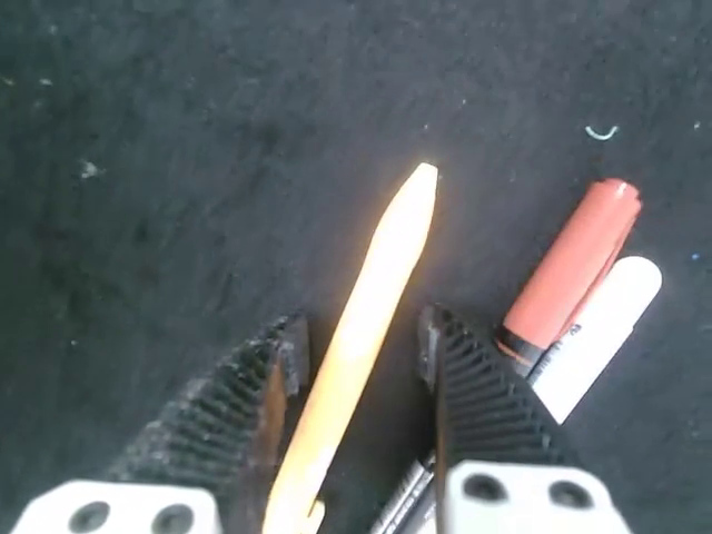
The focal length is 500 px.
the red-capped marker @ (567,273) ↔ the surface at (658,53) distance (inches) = 2.1
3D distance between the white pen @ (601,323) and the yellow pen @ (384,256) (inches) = 2.2
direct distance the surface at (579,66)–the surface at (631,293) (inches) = 2.1
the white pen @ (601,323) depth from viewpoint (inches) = 4.8
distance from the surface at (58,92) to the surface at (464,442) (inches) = 4.1
